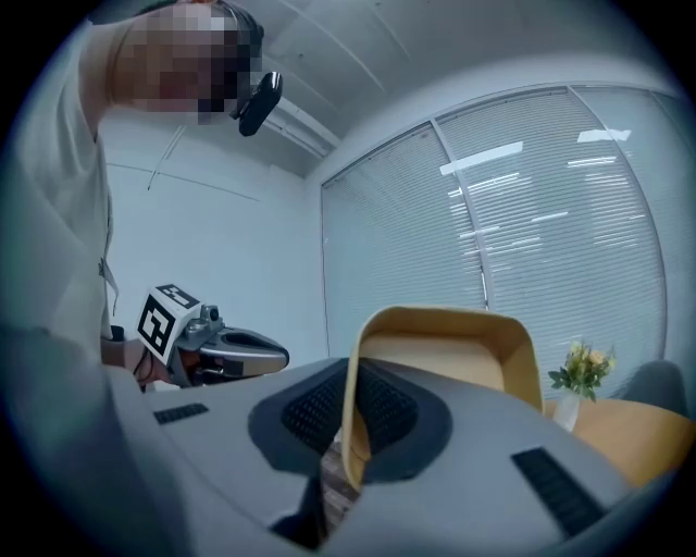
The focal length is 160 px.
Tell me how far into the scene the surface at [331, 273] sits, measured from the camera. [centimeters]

The z-distance from the camera to the surface at [331, 273] is 121.1 centimeters.

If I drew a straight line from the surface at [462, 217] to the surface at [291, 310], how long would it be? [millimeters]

A string stretched from the surface at [462, 217] to the surface at [291, 310] would measure 1257 millimeters.

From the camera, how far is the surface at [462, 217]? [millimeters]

From where the picture was taken, the surface at [462, 217] is about 701 millimeters away.

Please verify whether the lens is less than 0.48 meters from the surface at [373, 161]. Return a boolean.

False

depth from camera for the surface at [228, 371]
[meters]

The surface at [228, 371] appears at a camera distance of 0.143 meters.

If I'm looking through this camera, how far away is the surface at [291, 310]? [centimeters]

The surface at [291, 310] lies at roughly 120.4 centimeters from the camera.

